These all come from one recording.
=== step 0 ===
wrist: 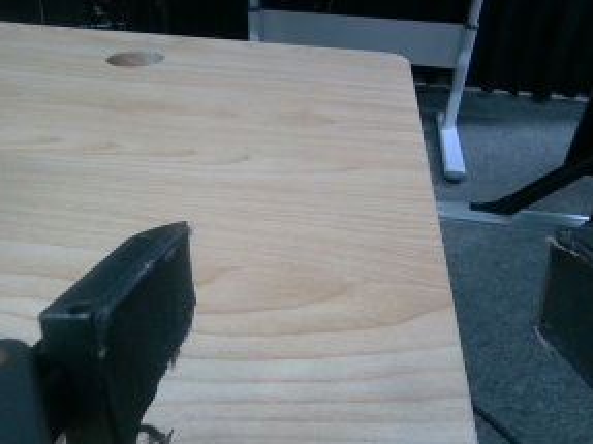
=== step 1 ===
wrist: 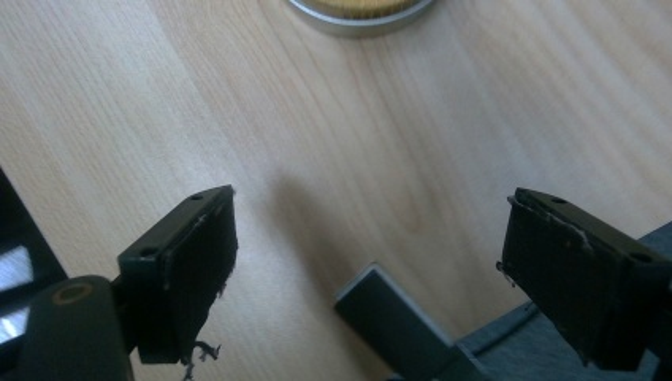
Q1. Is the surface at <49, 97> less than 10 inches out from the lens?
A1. Yes.

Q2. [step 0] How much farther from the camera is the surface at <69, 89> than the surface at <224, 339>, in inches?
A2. 7.3 inches.

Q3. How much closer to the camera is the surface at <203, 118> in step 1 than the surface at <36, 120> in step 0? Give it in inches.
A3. 6.9 inches.

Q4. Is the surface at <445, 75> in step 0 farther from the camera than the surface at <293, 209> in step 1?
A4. Yes.

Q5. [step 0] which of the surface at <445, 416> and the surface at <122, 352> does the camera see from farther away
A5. The surface at <445, 416>.

